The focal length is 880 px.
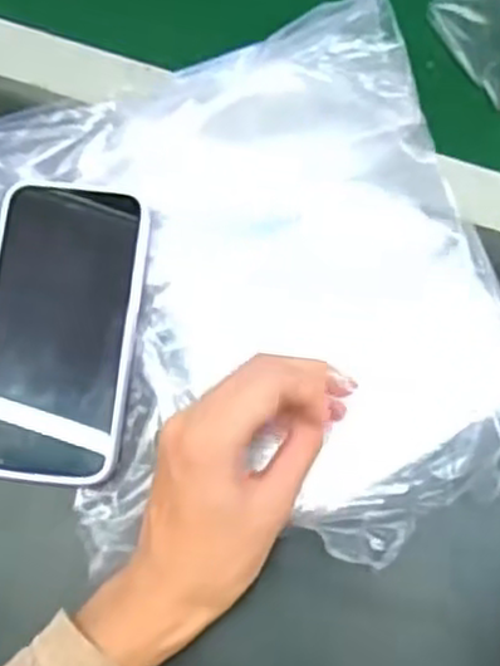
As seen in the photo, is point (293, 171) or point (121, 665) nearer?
point (121, 665)

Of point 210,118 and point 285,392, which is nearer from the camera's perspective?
point 285,392

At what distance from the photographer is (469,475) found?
0.426m

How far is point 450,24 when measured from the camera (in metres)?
0.479

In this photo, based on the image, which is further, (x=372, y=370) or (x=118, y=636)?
(x=372, y=370)

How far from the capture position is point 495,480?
41.0 cm

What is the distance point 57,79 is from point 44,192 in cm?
6.8

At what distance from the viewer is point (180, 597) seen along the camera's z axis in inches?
14.53

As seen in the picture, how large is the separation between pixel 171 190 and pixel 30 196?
2.81 inches

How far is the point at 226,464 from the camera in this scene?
0.364 meters

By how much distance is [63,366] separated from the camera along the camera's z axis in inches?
17.22

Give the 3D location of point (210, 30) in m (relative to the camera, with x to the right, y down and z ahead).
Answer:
(-0.024, -0.187, 0.553)

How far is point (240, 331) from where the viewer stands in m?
0.451

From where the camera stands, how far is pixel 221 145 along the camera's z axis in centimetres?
45.0

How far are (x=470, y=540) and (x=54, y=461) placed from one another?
0.212m

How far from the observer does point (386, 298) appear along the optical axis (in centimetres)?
44.9

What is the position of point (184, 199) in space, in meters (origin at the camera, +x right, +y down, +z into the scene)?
(-0.034, -0.069, 0.456)

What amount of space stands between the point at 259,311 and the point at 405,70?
0.457ft

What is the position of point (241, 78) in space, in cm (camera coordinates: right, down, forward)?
(-0.4, -12.9, 45.1)

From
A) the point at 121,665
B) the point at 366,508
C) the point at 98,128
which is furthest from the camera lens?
the point at 98,128

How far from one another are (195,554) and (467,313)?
184mm

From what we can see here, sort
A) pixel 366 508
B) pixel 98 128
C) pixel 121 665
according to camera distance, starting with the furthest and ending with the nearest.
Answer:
pixel 98 128
pixel 366 508
pixel 121 665

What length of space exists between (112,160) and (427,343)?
0.187 meters
